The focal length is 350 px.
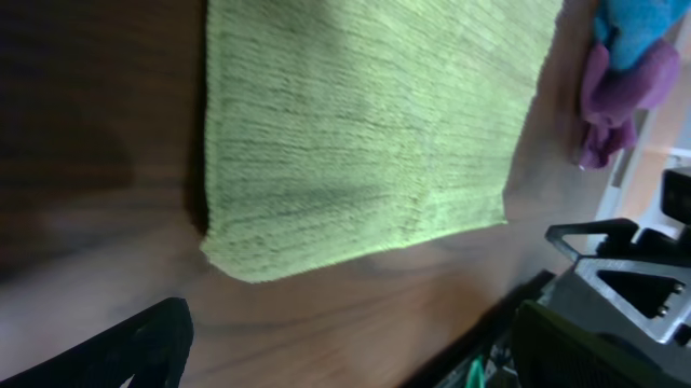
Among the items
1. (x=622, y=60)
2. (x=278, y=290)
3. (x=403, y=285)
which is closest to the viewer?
(x=278, y=290)

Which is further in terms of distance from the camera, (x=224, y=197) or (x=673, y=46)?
(x=673, y=46)

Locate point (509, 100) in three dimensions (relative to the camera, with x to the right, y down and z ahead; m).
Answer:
(0.137, -0.080, 0.296)

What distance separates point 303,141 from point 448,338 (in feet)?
1.03

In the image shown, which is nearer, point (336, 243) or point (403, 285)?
point (336, 243)

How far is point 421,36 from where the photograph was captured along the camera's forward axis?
0.626 ft

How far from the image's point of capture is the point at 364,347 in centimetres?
25.7

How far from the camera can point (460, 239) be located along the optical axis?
0.32m

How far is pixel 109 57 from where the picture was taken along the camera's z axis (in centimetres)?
10.0

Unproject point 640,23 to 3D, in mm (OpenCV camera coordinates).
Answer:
(312, -184, 371)

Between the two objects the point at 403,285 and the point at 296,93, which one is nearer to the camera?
the point at 296,93

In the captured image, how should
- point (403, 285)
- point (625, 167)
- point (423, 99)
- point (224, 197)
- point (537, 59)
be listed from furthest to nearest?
point (625, 167) > point (537, 59) > point (403, 285) > point (423, 99) > point (224, 197)

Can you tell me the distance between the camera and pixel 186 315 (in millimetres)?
95

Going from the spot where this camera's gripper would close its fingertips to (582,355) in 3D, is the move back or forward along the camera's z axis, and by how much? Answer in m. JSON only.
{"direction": "back", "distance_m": 0.028}

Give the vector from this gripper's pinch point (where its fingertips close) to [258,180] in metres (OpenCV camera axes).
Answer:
(-0.036, -0.040, 0.050)

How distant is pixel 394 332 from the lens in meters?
0.28

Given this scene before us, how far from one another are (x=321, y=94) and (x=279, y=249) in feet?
0.24

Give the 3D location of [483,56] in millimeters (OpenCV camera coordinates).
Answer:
(94, -97, 244)

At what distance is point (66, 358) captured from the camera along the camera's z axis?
2.41 inches

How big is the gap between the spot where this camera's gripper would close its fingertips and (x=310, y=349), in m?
0.13

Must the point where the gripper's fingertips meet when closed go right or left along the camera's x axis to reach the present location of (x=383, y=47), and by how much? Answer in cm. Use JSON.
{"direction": "right", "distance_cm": 1.9}

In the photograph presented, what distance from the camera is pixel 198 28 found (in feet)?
0.37

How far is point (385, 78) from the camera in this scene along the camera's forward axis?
18.1 centimetres

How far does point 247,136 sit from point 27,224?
0.07 metres

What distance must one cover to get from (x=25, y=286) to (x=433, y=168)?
8.39 inches

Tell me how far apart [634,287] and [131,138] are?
0.36 metres
